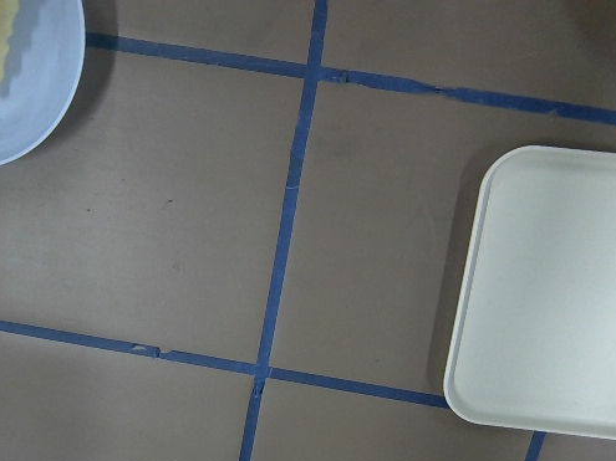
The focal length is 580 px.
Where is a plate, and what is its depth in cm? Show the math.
Location: (553, 342)
Endpoints: (547, 430), (575, 151)
Span in the image = √((575 − 547)² + (430 − 151)²) = 280 px
Physical span ≈ 22.3 cm
Depth = focal length × physical span / span in the image = 580 × 22.3 / 280 = 46.2 cm
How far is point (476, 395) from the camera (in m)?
0.474
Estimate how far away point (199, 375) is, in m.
0.494
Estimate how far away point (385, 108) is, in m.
0.424
